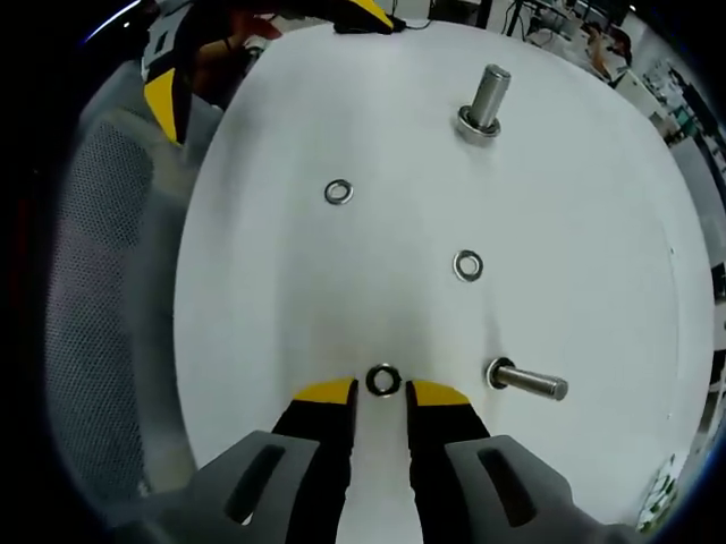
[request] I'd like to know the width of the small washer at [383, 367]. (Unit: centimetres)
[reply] 1.9
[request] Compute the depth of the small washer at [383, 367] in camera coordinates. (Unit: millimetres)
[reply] 125
